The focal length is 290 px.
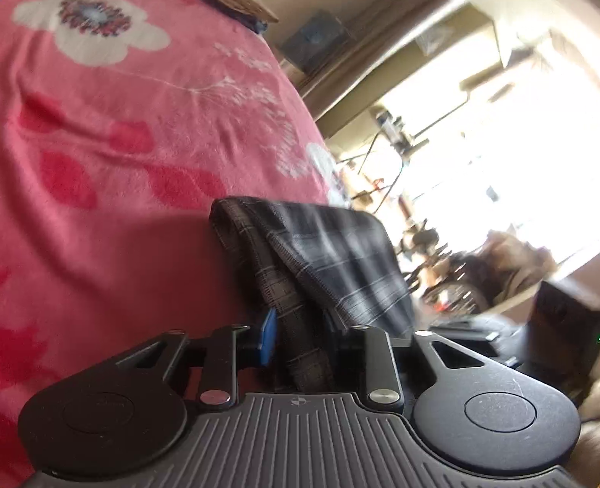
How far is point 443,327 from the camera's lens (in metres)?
0.209

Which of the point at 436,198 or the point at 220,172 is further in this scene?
the point at 436,198

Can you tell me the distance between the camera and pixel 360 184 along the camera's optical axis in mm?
2177

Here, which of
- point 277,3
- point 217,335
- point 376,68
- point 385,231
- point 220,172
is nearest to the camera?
point 217,335

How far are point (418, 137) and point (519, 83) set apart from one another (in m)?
1.217

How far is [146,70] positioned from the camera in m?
0.237

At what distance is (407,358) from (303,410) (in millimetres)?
48

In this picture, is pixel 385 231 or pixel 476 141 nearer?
pixel 385 231

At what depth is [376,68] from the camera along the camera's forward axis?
60.62 inches

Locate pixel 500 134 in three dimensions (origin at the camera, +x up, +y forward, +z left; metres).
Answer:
(1.056, 2.120, -1.919)

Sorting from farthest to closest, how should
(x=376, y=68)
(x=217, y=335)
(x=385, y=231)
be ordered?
(x=376, y=68) → (x=385, y=231) → (x=217, y=335)

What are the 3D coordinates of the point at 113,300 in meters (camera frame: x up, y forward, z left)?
(-0.032, 0.136, 0.106)

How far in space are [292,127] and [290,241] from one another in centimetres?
27.1

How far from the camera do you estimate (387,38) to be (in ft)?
3.927

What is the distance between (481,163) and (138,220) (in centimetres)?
301.9

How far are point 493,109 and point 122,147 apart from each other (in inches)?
108.12

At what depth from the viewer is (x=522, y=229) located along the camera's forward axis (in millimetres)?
2144

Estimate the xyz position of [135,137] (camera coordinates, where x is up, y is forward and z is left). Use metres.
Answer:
(0.088, 0.197, 0.135)

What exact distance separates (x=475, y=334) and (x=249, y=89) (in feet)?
1.399

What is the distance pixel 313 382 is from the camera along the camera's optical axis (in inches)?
6.81

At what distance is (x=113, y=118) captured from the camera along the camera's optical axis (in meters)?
0.185

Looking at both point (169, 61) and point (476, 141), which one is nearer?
point (169, 61)

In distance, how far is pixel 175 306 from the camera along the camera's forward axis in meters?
0.168
